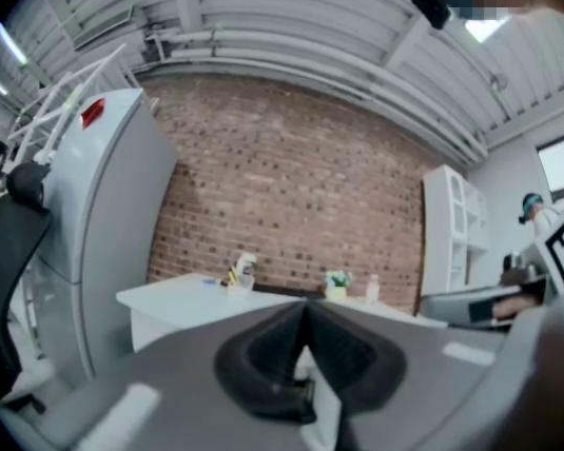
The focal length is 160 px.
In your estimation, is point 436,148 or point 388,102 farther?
point 436,148

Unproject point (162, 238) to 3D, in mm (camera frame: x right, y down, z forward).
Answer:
(-787, 88, 941)

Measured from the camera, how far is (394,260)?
1.066 meters

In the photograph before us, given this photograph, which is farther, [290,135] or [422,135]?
[422,135]

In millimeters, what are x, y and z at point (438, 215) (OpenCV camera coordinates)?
(1301, -81, 966)

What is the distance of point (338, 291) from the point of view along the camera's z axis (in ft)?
2.776

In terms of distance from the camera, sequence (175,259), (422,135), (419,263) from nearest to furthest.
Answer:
(175,259), (419,263), (422,135)

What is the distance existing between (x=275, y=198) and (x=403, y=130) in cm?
163.9

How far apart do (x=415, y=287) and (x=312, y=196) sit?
47.66 inches

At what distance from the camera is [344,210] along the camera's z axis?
1.078m

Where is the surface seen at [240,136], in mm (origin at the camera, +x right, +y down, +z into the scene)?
(-316, -656, 1082)

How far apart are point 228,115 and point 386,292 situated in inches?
73.77

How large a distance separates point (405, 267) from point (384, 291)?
292 millimetres

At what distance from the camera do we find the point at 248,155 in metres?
1.066

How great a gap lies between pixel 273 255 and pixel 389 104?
1.783 m

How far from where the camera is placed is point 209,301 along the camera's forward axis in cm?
55.4

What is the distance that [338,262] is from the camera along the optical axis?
1024 millimetres

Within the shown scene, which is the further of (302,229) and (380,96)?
(380,96)

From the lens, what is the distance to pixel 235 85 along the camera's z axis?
1.149 meters

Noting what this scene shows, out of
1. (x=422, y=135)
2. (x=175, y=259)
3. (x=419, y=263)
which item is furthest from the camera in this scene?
(x=422, y=135)

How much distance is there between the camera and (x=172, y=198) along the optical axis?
98.0 centimetres

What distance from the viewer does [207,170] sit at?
3.368 ft

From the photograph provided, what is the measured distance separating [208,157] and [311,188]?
763 millimetres
